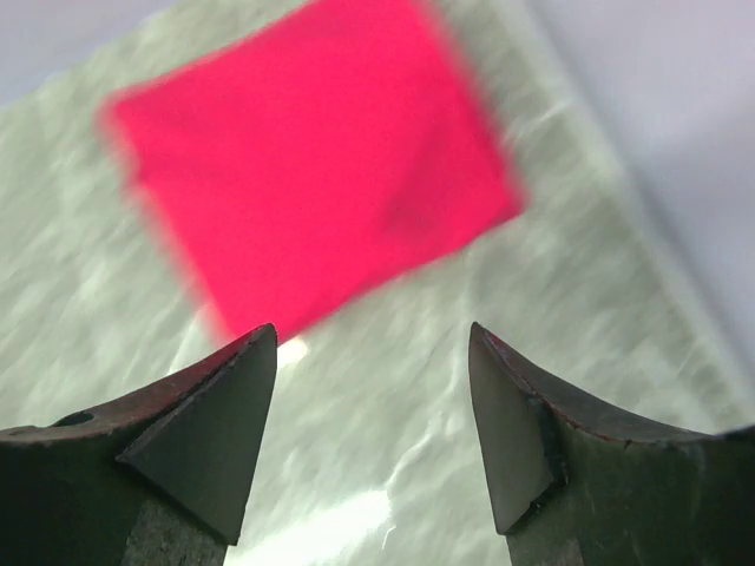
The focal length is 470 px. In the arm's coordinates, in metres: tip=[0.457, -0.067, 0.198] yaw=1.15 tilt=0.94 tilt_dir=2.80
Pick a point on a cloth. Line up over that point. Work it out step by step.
Cloth: pixel (319, 159)
Going straight down, the gripper lands at: (407, 322)
Gap right in the image ~ -0.055 m
Gap up in the image ~ 0.105 m
Image right, in the arm's axes = (cos(yaw), sin(yaw)) = (cos(1.15), sin(1.15)) = (0.408, 0.913)
Image up, in the arm's axes = (-sin(yaw), cos(yaw)) = (-0.913, 0.408)
Move = gap right * image right + gap up * image up = -0.055 * (0.408, 0.913) + 0.105 * (-0.913, 0.408) = (-0.118, -0.007) m
New position = tip + move = (0.457, -0.067) + (-0.118, -0.007) = (0.339, -0.074) m
Distance to move = sqrt((-0.118)**2 + (-0.007)**2) = 0.118 m
Already lined up (within 0.02 m)? 0.118 >= 0.02, so no
